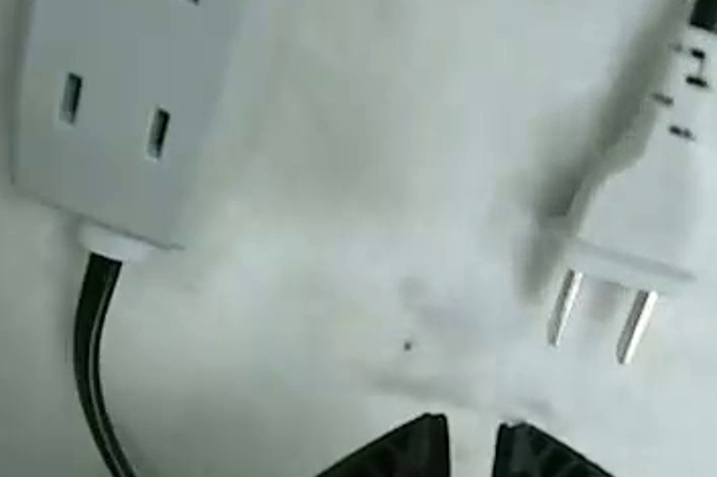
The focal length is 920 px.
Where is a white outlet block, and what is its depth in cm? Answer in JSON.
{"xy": [133, 37], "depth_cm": 13.0}
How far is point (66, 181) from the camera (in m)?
0.14
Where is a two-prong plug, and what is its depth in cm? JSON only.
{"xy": [636, 232], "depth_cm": 14.8}
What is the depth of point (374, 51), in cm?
14.2
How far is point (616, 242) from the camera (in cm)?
14.8
